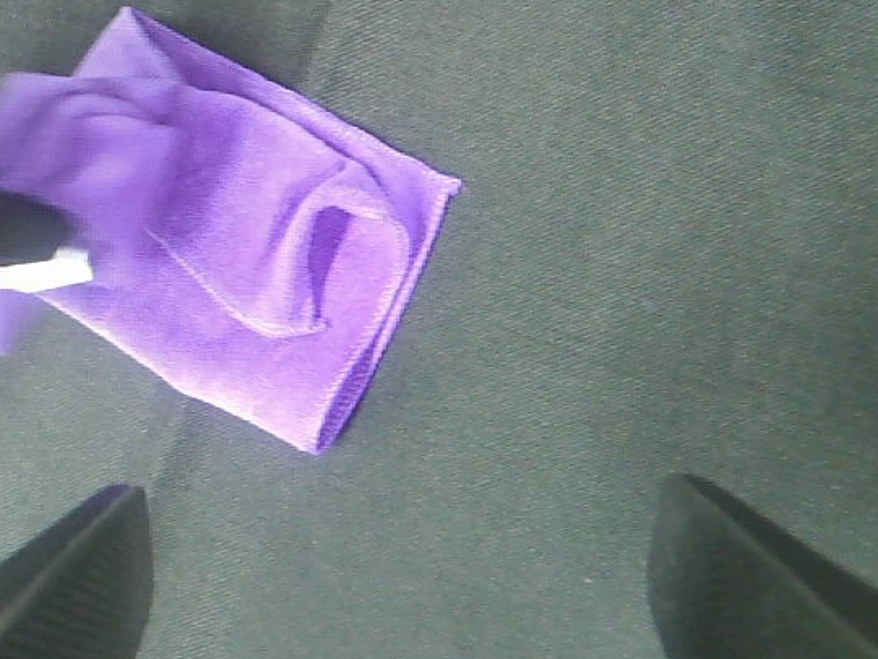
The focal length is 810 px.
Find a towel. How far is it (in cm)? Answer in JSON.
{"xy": [257, 234], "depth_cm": 33.8}
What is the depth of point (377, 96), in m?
0.340
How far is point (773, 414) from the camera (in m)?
0.298
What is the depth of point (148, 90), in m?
0.339
